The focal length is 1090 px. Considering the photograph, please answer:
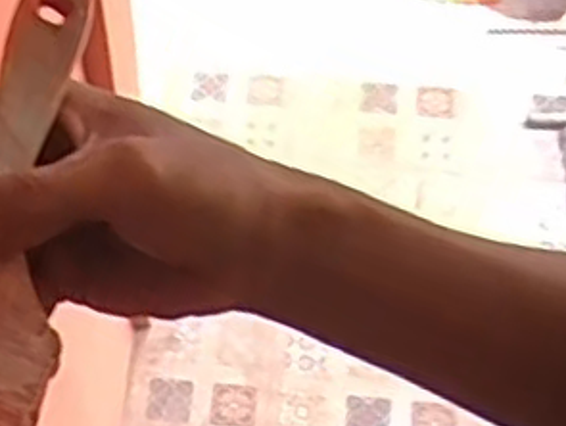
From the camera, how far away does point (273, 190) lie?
0.36 meters

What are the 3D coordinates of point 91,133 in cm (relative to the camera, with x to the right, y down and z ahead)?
(-6.1, -2.6, 34.6)

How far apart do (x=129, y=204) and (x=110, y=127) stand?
31 mm

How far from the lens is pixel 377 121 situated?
9.716ft

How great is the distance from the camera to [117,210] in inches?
13.09

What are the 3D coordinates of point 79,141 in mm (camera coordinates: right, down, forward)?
(-65, -23, 346)

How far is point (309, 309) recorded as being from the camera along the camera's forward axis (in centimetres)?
39.8

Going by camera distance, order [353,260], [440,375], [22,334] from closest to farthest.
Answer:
[22,334]
[353,260]
[440,375]

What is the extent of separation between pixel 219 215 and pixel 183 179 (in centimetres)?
2.4

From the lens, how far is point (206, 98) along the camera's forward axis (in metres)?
2.92

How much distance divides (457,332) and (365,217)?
64 millimetres

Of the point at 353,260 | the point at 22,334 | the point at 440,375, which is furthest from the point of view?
the point at 440,375

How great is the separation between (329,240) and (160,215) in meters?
0.07

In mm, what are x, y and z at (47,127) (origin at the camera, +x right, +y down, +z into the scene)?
(-73, -27, 336)

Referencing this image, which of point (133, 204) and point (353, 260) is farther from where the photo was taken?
point (353, 260)

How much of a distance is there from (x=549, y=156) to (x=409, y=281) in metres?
2.59

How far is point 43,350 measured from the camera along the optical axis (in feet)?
1.05

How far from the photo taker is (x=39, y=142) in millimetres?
334

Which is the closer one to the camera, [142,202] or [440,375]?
[142,202]

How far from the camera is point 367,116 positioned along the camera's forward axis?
2960mm

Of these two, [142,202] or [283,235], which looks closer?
[142,202]

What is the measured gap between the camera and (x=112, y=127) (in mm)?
349

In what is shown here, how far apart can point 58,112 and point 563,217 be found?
263.0 cm
